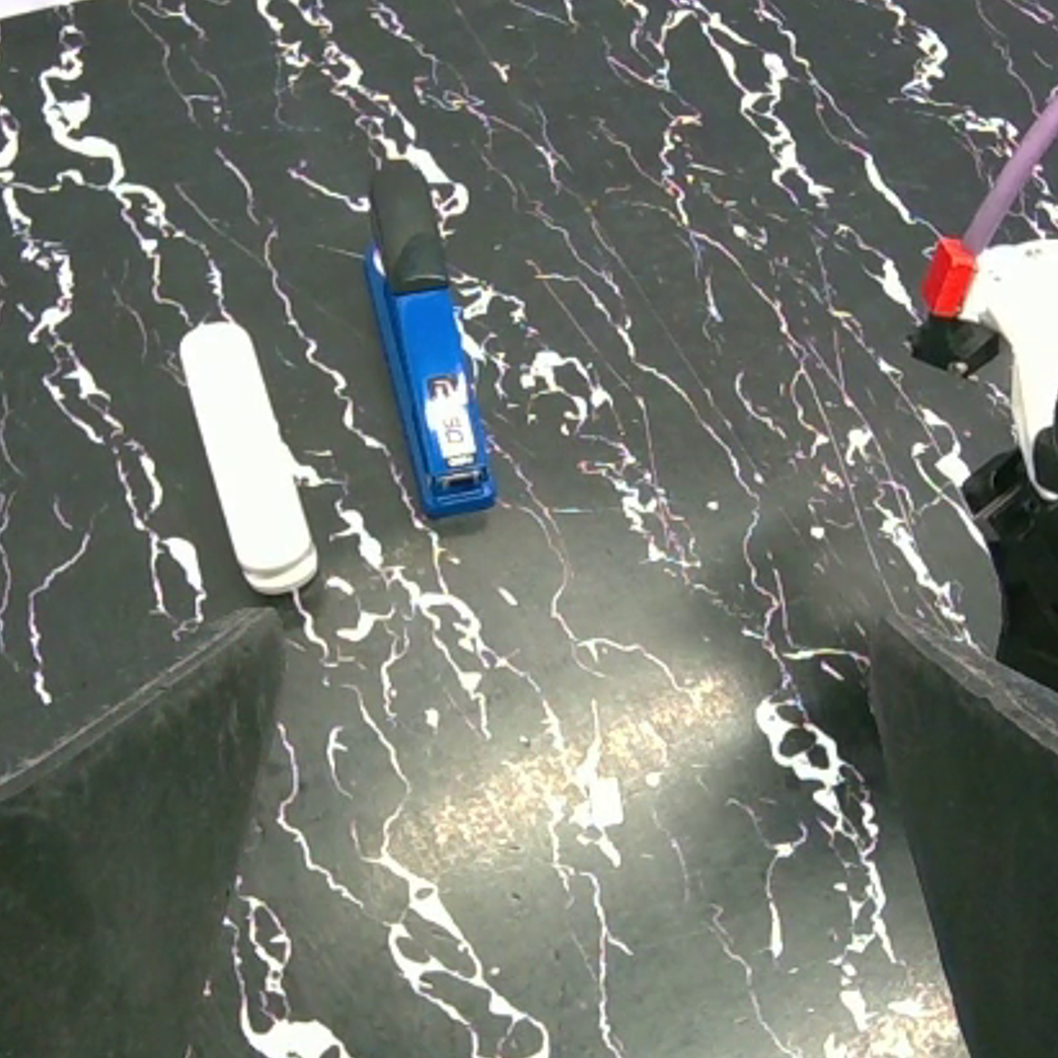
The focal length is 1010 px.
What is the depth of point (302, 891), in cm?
36.6
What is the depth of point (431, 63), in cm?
55.5
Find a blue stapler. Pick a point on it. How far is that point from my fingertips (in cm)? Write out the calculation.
Where the fingertips would meet: at (575, 638), depth ≈ 14.9 cm
Blue stapler: at (410, 289), depth ≈ 42.7 cm
Ahead = object depth − fingertip depth = 42.7 − 14.9 = 27.8 cm
Right of the fingertips ≈ -7.4 cm
Down from the fingertips ≈ -11.4 cm
Total distance = √(ahead² + right² + down²) = √(27.8² + (-7.4)² + (-11.4)²) = 30.9 cm
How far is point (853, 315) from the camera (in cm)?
51.3
